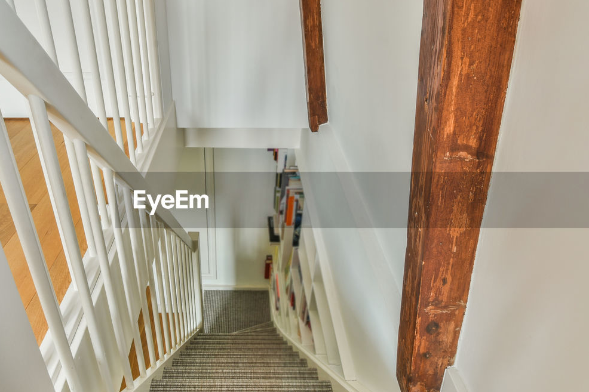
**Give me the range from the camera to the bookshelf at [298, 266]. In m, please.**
around 3.555 m

